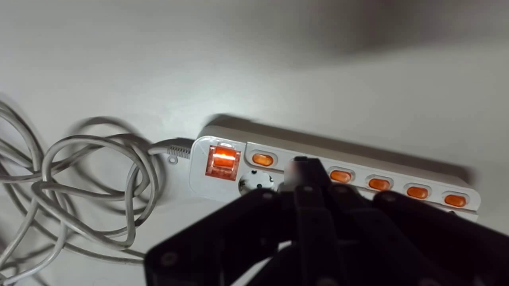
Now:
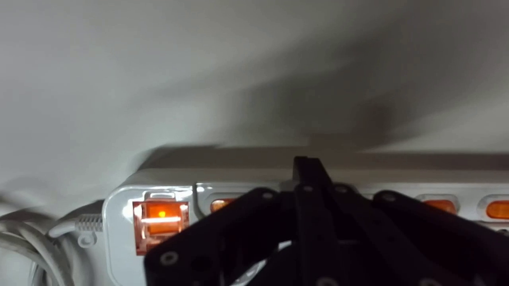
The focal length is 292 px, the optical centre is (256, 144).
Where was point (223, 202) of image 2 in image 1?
[260, 156]
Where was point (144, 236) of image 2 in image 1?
[212, 165]
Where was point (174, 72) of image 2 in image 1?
[244, 71]
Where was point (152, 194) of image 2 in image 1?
[221, 143]
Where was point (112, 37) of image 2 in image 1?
[211, 42]
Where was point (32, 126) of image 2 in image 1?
[149, 85]
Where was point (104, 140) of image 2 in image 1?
[191, 102]
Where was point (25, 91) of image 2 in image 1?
[150, 63]
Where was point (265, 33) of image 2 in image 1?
[305, 59]
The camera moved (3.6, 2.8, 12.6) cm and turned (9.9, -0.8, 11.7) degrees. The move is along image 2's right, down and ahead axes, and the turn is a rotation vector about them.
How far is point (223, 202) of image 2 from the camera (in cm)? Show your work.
Match in image 1: (260, 156)
Lens distortion: small
With the camera's turn undone = (260, 156) rotated by (-9.9, 0.8, -11.7) degrees = (272, 206)
Disparity in x = 272 − 223 = 49 px
Pixels from centre = 272 − 256 = 16 px
Depth = (focal length × move right − pixels from centre × move ahead) / disparity = (292 × 3.6 − 16 × 12.6) / 49 = (1051.2 − 201.6) / 49 = 849.6 / 49 = 17.3 cm
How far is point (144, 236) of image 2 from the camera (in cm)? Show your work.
Match in image 1: (212, 165)
Lens distortion: small
With the camera's turn undone = (212, 165) rotated by (-9.9, 0.8, -11.7) degrees = (225, 225)
Disparity in x = 225 − 144 = 81 px
Pixels from centre = 225 − 256 = -31 px
Depth = (focal length × move right − pixels from centre × move ahead) / disparity = (292 × 3.6 − (-31) × 12.6) / 81 = (1051.2 − (-390.6)) / 81 = 1441.8 / 81 = 17.8 cm
